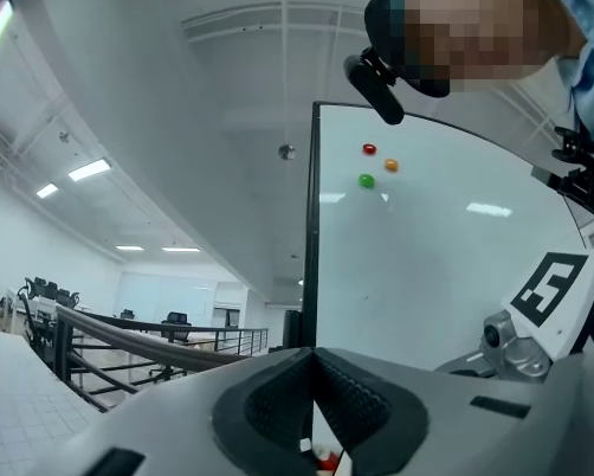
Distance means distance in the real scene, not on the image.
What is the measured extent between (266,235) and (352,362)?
409.6 cm

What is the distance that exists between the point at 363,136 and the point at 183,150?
1.961 metres

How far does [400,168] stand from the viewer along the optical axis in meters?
0.319

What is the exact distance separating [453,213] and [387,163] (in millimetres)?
158

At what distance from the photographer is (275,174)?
2.834 meters

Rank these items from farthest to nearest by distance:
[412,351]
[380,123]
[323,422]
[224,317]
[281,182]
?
[224,317] > [281,182] > [380,123] > [412,351] > [323,422]

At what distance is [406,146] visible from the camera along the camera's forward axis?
357 mm

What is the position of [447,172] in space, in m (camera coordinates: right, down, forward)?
(0.327, -0.157, 0.314)

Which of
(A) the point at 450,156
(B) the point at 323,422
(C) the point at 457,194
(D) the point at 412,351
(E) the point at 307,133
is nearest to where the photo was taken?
(B) the point at 323,422

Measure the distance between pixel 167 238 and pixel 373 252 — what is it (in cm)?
586.0

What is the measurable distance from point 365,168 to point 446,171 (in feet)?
0.657

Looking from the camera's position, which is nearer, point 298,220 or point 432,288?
point 432,288

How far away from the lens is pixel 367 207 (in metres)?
0.277

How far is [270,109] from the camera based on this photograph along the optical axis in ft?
6.557

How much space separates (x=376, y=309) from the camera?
0.664ft

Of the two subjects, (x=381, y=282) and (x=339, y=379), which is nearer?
(x=339, y=379)

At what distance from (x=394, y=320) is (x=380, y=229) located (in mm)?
135

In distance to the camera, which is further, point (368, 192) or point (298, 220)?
point (298, 220)

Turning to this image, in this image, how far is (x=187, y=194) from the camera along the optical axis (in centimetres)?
186.7

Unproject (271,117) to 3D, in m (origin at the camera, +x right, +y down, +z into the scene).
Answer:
(-0.333, -1.520, 2.085)

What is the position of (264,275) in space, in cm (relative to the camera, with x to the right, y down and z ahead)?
(-88.1, 98.9, 468.4)

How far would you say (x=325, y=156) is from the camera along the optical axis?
34.3 centimetres

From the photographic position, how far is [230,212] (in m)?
2.731
